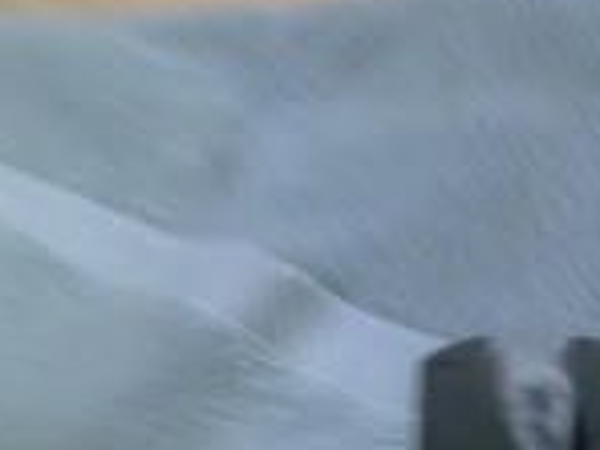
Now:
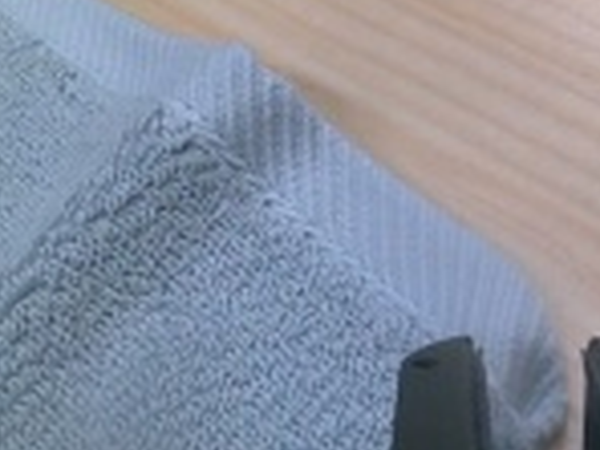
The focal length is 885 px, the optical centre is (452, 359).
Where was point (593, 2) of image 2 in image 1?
out of view
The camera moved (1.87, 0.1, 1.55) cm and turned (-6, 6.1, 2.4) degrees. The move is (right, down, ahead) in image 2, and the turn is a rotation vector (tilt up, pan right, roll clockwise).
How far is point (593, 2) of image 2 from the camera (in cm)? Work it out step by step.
Same point in image 1: out of view, so can't triangulate
Depth by eye: about 16.4 cm
